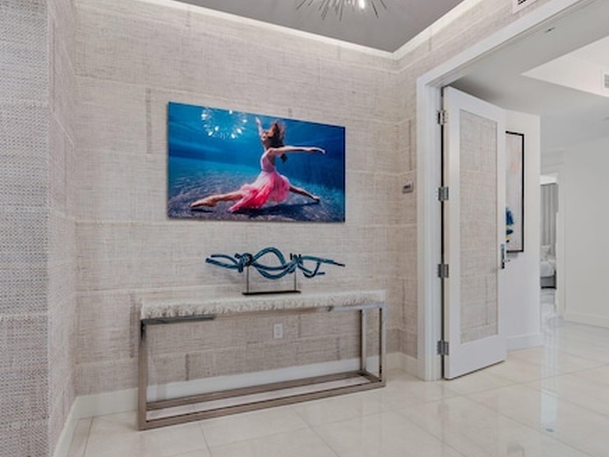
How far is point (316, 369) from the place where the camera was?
10.1 ft

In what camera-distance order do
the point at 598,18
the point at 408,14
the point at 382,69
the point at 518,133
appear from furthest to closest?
the point at 518,133 → the point at 382,69 → the point at 408,14 → the point at 598,18

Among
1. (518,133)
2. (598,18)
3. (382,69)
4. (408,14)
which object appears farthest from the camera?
(518,133)

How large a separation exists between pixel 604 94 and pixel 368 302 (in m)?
3.12

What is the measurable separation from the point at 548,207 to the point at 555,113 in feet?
21.5

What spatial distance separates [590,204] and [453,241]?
350 cm

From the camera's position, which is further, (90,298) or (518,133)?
(518,133)

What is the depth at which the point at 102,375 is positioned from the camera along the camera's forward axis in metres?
2.49

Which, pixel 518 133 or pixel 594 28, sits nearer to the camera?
pixel 594 28

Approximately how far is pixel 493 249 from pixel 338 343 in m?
1.66

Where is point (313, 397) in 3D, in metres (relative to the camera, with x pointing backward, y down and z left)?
(-2.73, 1.21, -0.06)

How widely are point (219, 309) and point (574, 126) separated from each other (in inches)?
188

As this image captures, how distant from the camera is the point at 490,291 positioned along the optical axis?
11.5ft

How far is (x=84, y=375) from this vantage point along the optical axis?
8.00ft

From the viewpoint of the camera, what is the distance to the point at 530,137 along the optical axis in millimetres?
4281

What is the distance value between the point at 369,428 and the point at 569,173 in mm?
5153

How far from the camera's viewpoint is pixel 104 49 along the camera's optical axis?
2.54 meters

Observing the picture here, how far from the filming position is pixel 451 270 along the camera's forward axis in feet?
10.3

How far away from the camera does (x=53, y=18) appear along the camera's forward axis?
1851mm

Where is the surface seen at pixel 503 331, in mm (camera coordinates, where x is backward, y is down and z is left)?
(-3760, 1011, -1933)

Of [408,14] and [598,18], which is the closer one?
[598,18]

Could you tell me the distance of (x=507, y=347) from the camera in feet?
13.1

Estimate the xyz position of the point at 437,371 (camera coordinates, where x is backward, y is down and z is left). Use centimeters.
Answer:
(-315, 117, -109)
